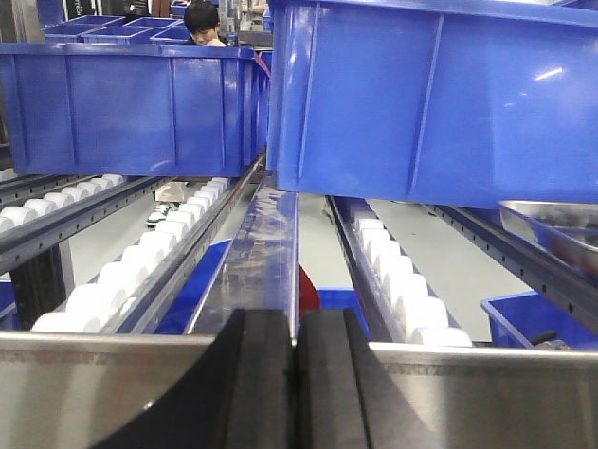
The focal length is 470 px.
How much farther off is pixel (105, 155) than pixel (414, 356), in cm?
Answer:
48.0 cm.
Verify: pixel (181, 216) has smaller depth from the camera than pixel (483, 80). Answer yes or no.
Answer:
No.
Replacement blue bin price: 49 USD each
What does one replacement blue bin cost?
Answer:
49 USD
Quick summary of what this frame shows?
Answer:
Large blue bins sit on metal rails with white rollers, with a dark gripper in the foreground and a person in the background.
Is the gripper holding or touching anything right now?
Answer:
The gripper doesn't appear to be holding anything.
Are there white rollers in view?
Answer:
Yes, several rows.
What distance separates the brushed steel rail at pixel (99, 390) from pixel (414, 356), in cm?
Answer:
10.5 cm.
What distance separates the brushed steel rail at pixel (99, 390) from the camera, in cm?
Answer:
15.7 cm.
